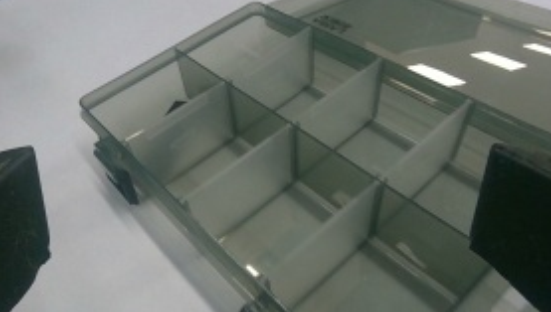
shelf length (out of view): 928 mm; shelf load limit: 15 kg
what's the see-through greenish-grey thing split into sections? it's a compartment organizer box with dividers.
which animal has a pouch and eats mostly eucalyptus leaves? the koala
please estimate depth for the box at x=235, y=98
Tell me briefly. The box at x=235, y=98 sits about 22.6 cm away.
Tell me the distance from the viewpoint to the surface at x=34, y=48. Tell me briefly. That's 34.0 cm.
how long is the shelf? the shelf is 928 mm long.
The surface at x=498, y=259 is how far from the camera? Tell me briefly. I'd say 9.0 cm.
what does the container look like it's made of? it looks like it's made of clear tinted plastic.
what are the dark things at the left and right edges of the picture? the gripper's fingers
